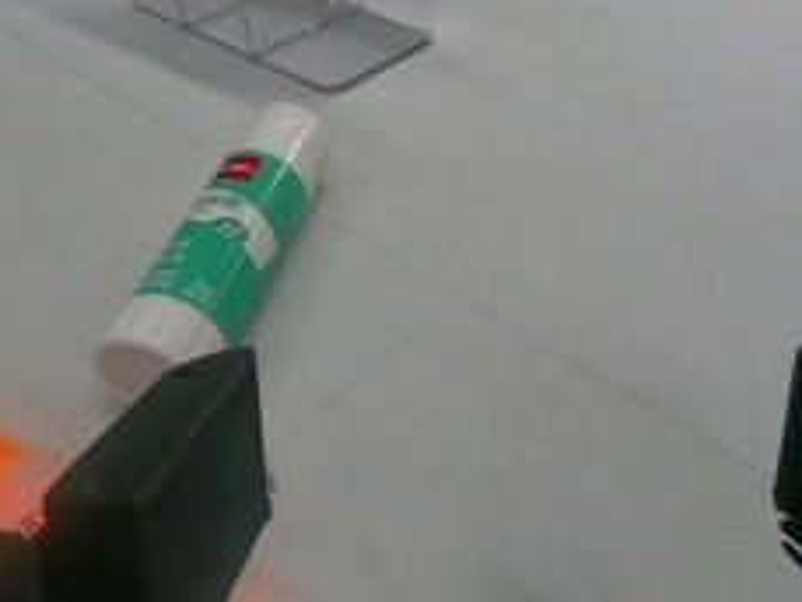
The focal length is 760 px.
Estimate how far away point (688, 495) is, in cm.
16.1
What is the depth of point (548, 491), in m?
0.162
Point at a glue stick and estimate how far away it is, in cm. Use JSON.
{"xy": [183, 316], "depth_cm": 16.3}
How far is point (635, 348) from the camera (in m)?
0.189
